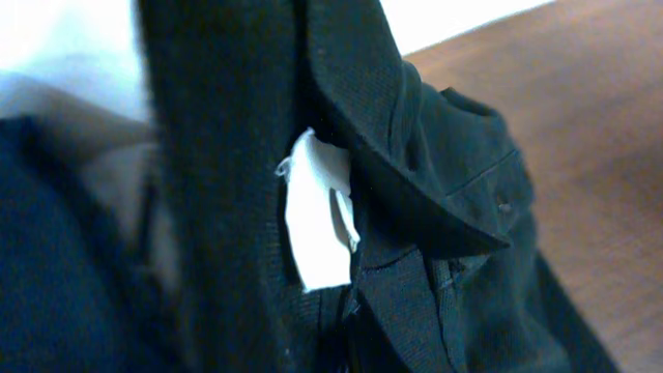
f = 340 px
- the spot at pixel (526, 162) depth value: 0.236 metres
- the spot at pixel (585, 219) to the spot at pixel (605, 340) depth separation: 0.029 metres
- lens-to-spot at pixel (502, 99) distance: 0.259 metres
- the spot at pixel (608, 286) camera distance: 0.199 metres
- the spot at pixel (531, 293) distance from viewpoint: 0.195 metres
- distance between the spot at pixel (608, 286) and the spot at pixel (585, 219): 0.042 metres
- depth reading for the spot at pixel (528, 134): 0.245 metres
